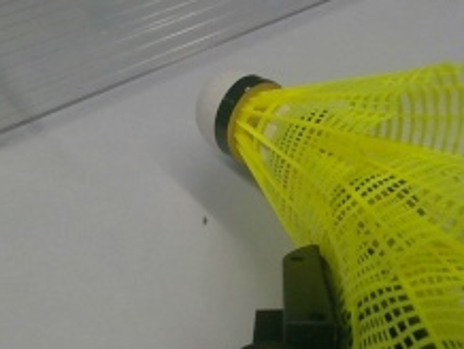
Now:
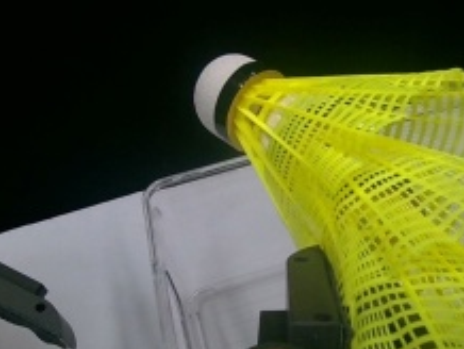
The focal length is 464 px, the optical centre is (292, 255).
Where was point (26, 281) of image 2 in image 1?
moved
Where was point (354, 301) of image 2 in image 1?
moved
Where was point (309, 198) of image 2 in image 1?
moved
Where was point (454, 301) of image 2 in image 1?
moved
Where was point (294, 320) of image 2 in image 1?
on the gripper
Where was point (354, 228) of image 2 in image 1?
moved
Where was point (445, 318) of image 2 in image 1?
moved
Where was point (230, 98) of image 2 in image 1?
moved
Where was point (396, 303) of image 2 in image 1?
moved
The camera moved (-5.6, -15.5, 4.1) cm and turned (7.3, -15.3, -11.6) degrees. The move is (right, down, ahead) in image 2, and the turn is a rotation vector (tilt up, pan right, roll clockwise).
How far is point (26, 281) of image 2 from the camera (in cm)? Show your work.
Match in image 1: it moved, so can't triangulate
Estimated depth ≈ 15.4 cm
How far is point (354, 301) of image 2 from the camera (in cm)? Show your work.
Match in image 1: it moved, so can't triangulate
Estimated depth ≈ 8.5 cm
